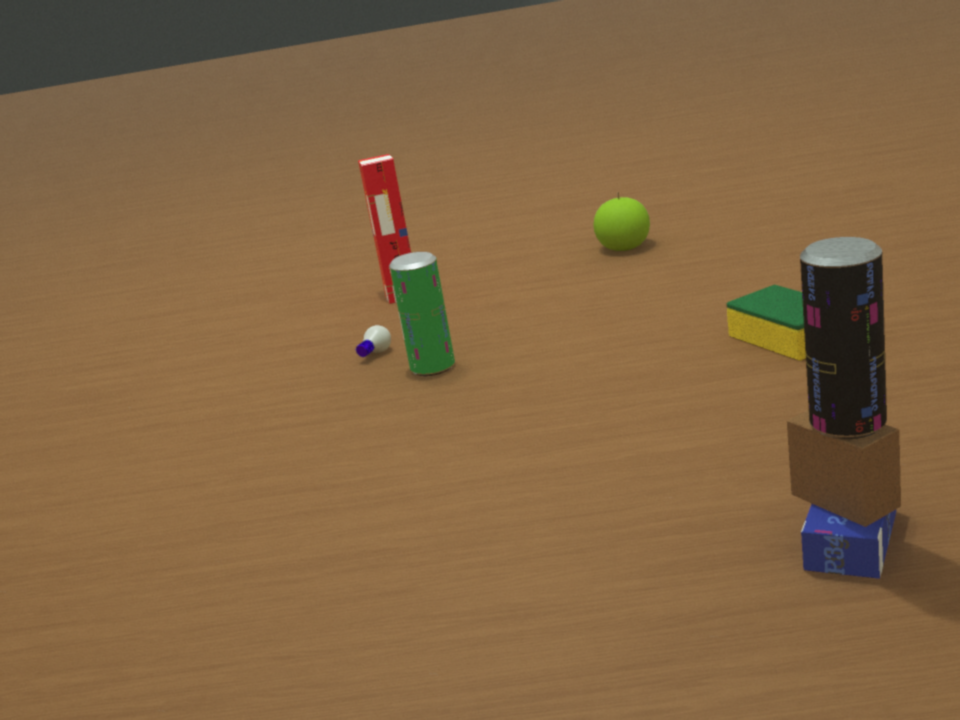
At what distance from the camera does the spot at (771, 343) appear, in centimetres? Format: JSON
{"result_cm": 118}
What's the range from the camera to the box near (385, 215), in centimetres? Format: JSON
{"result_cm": 150}
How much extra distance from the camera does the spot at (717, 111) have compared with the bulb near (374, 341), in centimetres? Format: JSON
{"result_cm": 104}
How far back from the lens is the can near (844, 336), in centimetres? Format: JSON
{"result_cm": 75}
